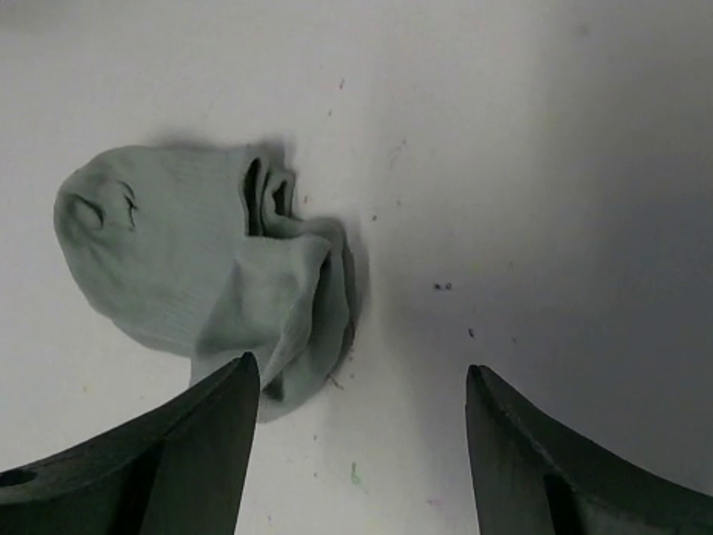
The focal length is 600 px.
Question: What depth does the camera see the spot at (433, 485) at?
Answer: The distance from the camera to the spot at (433, 485) is 168 mm.

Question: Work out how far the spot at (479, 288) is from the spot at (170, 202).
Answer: The spot at (170, 202) lies at a distance from the spot at (479, 288) of about 139 mm.

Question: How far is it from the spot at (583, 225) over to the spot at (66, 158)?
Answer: The real-world distance between the spot at (583, 225) and the spot at (66, 158) is approximately 284 mm.

